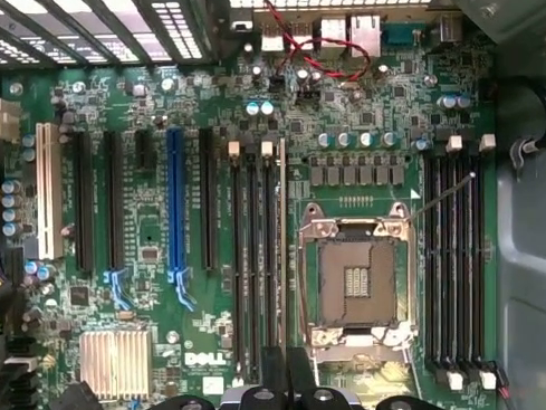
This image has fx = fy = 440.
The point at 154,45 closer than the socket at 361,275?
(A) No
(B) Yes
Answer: B
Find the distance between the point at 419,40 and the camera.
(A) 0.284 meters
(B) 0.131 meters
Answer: A
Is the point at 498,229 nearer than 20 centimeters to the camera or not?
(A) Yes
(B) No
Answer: B
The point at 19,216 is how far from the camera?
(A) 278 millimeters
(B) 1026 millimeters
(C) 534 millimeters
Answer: A
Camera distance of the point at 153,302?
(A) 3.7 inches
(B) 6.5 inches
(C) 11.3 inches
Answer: C
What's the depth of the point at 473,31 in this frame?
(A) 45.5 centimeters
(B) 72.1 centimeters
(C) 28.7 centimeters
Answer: C
